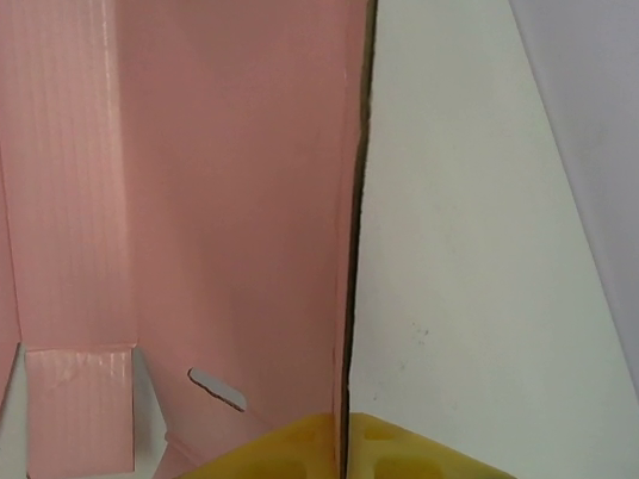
How far away from the viewer does pixel (512, 310) sit, in centimeters? Reply in plain English.
The range from the camera to pixel (512, 310) is 36.0 centimeters.
Pixel (595, 86): how much farther than pixel (82, 4), in centimeters? Reply in plain English.
Measured from the camera, pixel (595, 86) sits behind pixel (82, 4) by 24.9 centimeters.
How far into the scene is pixel (33, 73), counting from the camera, in centimeters? Reply in plain English.
The camera depth at pixel (33, 73) is 17.1 centimeters.
Compute the depth of pixel (155, 310) in camera coordinates. In centimeters, please. Reply in plain English.
Pixel (155, 310) has a depth from the camera of 17.7 centimeters.
